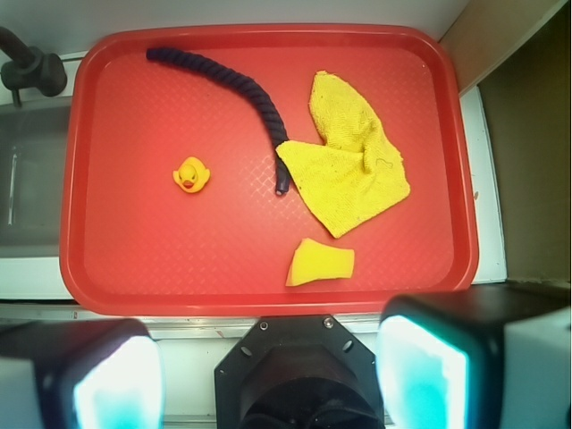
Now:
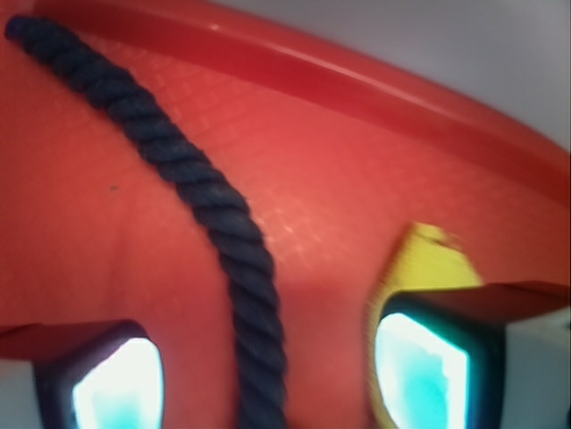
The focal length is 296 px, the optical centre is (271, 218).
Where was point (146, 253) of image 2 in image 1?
[224, 110]
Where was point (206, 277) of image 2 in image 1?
[248, 111]
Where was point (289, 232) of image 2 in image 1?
[272, 88]
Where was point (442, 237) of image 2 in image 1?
[334, 71]
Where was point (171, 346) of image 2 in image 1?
[243, 138]
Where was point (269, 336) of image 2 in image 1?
[276, 119]
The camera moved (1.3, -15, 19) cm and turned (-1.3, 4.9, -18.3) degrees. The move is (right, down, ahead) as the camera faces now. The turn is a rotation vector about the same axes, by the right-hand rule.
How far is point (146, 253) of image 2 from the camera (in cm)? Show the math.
Match in image 1: (224, 110)
Lens distortion: small
Corrected for the turn = (224, 110) rotated by (1.3, -4.9, 18.3) degrees = (236, 87)
Parallax in y = 87 - 253 = -166 px
Pixels from centre = 87 - 218 = -131 px
Depth = (focal length × move down - pixels from centre × move ahead) / parallax = (296 × (-15) - (-131) × 19) / (-166) = (-4440 - (-2489)) / (-166) = -1951 / (-166) = 11.8 cm
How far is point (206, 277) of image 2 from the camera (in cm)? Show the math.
Match in image 1: (248, 111)
Lens distortion: small
Corrected for the turn = (248, 111) rotated by (1.3, -4.9, 18.3) degrees = (259, 97)
Parallax in y = 97 - 277 = -180 px
Pixels from centre = 97 - 218 = -121 px
Depth = (focal length × move down - pixels from centre × move ahead) / parallax = (296 × (-15) - (-121) × 19) / (-180) = (-4440 - (-2299)) / (-180) = -2141 / (-180) = 11.9 cm
